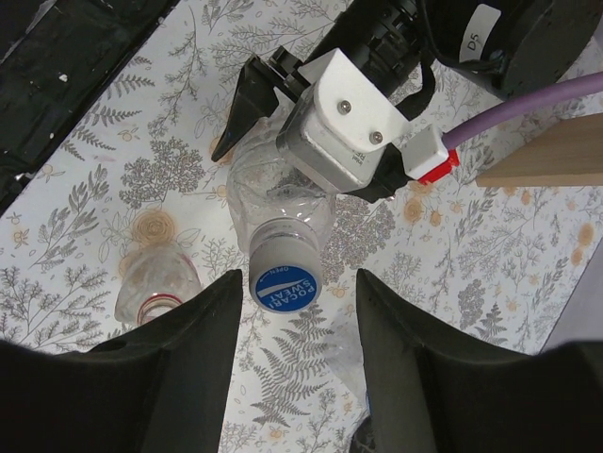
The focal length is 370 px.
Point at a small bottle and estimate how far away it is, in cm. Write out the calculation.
Pixel: (160, 278)
Opposite edges: (117, 300), (190, 261)
Apparent span = √((190 - 117)² + (300 - 261)²) = 83 px
True span ≈ 5.8 cm
Distance from the camera = focal length × true span / apparent span = 370 × 5.8 / 83 = 25.9 cm
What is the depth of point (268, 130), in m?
0.19
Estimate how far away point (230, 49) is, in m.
0.37
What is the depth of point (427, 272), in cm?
49.4
